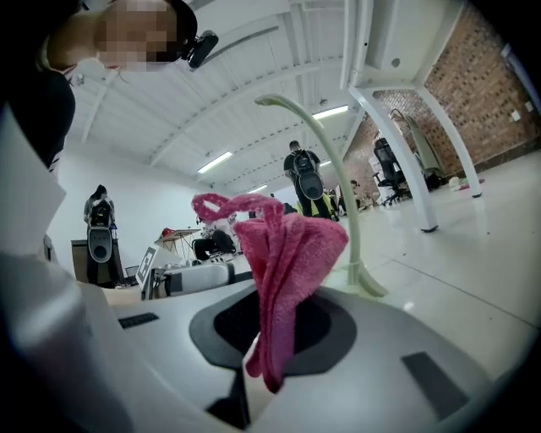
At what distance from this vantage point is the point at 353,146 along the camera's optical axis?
12.796 feet

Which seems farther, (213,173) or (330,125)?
(213,173)

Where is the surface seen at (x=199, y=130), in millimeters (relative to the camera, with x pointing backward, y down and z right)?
(-2442, -2069, -1760)

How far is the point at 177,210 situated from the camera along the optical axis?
10.332ft

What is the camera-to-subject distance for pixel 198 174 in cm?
410.6

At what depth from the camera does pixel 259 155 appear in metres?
4.260

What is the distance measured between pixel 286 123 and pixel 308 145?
162.9 centimetres

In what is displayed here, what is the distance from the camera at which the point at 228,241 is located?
1885mm

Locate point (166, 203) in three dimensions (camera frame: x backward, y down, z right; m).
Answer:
(-2.877, -0.383, -2.920)

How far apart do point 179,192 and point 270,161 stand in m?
3.484

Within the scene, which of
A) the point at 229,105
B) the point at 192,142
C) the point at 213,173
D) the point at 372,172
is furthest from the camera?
the point at 213,173

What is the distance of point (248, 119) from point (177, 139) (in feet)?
5.795

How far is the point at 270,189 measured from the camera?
6521mm

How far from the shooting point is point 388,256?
31.5cm

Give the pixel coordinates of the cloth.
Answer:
(282,262)

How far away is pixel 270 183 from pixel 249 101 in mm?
4432

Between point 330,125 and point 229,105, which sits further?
point 330,125

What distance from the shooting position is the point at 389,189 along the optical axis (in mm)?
2261

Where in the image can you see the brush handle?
(347,195)
